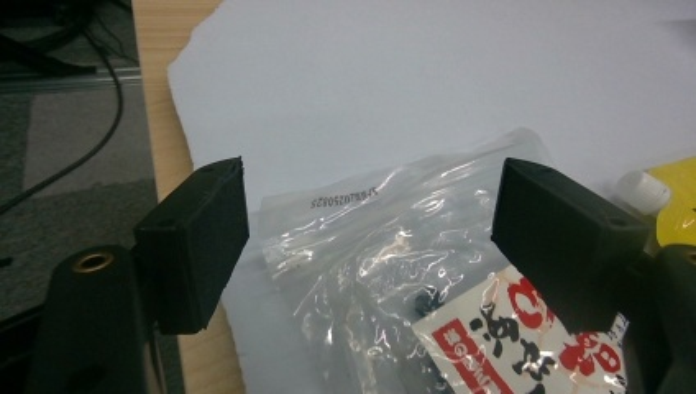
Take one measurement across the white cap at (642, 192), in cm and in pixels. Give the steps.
Physical size ~ 2.0 cm
Edges: (633, 205), (653, 177)
Size in the image = sqrt((653 - 633)**2 + (205 - 177)**2) = 34 px
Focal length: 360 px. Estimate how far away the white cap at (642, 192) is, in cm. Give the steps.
Distance from the camera = focal length * physical size / size in the image = 360 * 2.0 / 34 = 21.2 cm
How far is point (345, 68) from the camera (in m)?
0.257
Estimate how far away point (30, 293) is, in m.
0.758
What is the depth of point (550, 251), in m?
0.087
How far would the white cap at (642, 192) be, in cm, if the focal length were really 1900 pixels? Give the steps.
Distance from the camera = focal length * physical size / size in the image = 1900 * 2.0 / 34 = 111.8 cm
